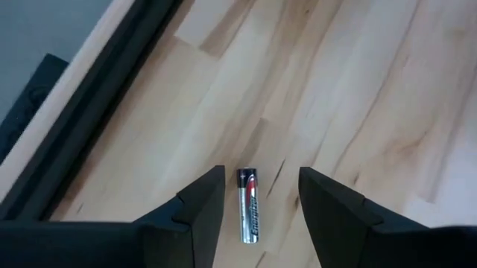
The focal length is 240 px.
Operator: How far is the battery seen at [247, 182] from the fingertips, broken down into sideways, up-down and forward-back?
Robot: The move is 6 millimetres left, 29 millimetres down and 45 millimetres forward.
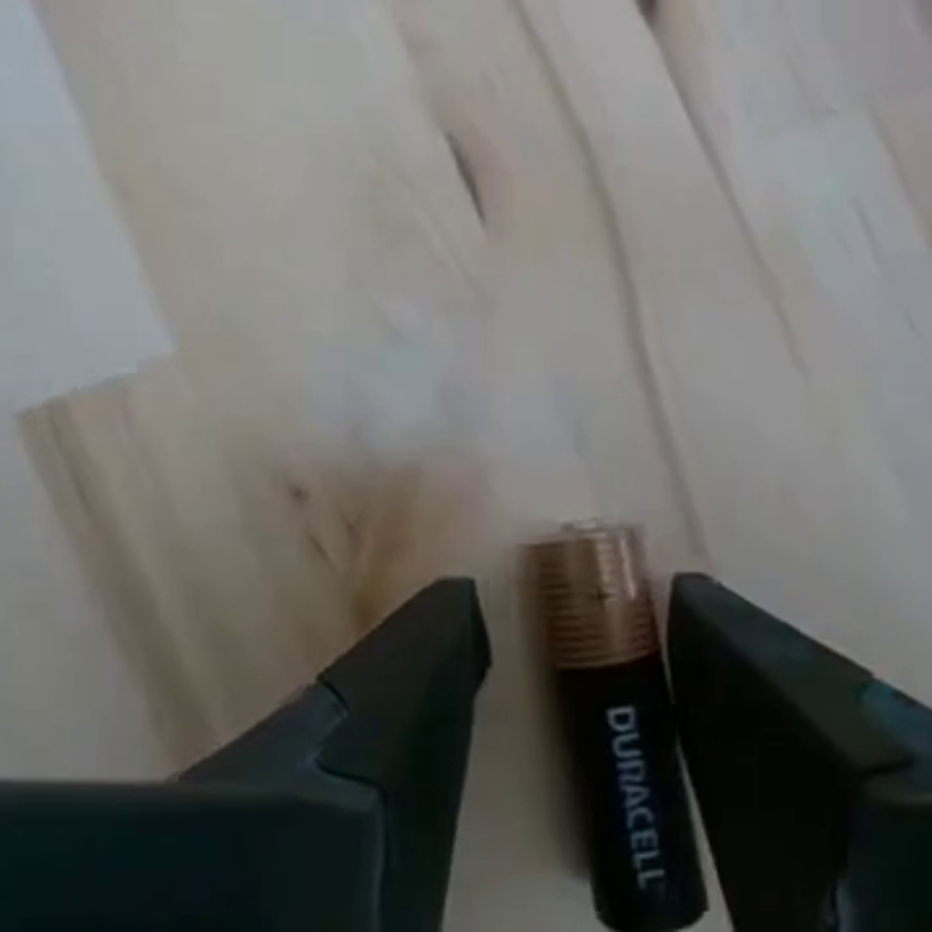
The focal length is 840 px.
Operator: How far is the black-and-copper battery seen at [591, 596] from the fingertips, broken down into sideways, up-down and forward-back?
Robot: The move is 1 millimetre right, 12 millimetres up and 17 millimetres back.
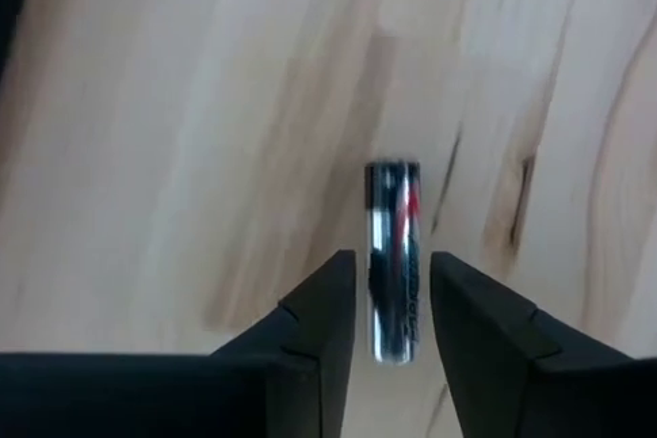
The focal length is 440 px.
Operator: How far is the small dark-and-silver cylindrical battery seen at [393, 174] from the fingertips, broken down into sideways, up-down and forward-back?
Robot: The move is 1 millimetre left, 24 millimetres up and 7 millimetres forward.
